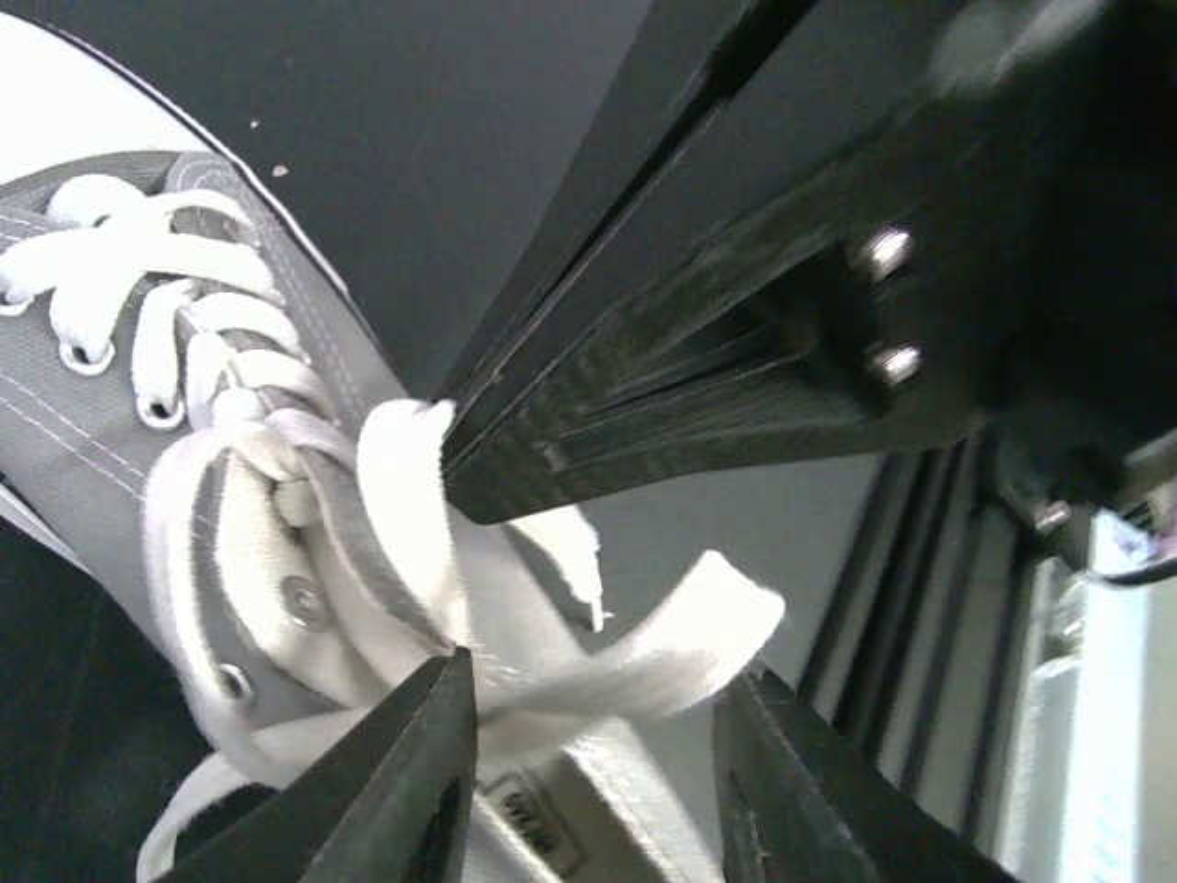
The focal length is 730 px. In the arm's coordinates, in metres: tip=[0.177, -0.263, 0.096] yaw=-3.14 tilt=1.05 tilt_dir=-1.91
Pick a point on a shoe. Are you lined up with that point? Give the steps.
Shoe: pixel (217, 446)
Going straight down, the gripper lands at: (595, 697)
Error right in the image: about -0.052 m
Error up in the image: about 0.034 m
Image right, in the arm's axes = (cos(yaw), sin(yaw)) = (cos(-3.14), sin(-3.14)) = (-1.000, -0.002)
Image up, in the arm's axes = (-sin(yaw), cos(yaw)) = (0.002, -1.000)
Move = error right * image right + error up * image up = -0.052 * (-1.000, -0.002) + 0.034 * (0.002, -1.000) = (0.052, -0.034) m
Target = tip + move = (0.177, -0.263) + (0.052, -0.034) = (0.229, -0.297) m
Length of the move = sqrt(0.052^2 + (-0.034)^2) = 0.062 m
Lined up (within 0.02 m)? 0.062 >= 0.02, so no
